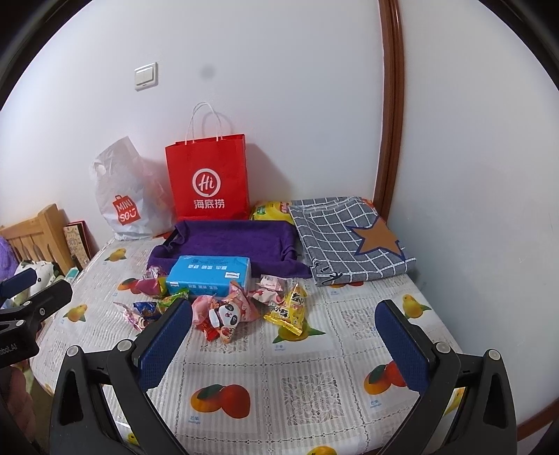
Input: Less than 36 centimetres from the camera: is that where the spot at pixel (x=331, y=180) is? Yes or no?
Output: no
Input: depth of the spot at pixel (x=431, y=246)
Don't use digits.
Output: fifty centimetres
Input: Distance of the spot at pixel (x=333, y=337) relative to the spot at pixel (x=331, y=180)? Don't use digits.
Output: fifty-three centimetres
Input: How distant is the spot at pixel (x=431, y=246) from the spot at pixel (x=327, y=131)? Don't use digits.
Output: forty-seven centimetres
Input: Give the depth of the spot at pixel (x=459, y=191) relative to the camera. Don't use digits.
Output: thirty-seven centimetres
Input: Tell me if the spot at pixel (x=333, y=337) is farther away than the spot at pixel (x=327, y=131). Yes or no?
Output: no
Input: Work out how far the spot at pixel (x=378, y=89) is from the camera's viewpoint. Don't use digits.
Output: fifty-four centimetres
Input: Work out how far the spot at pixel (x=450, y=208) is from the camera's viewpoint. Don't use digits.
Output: forty-one centimetres
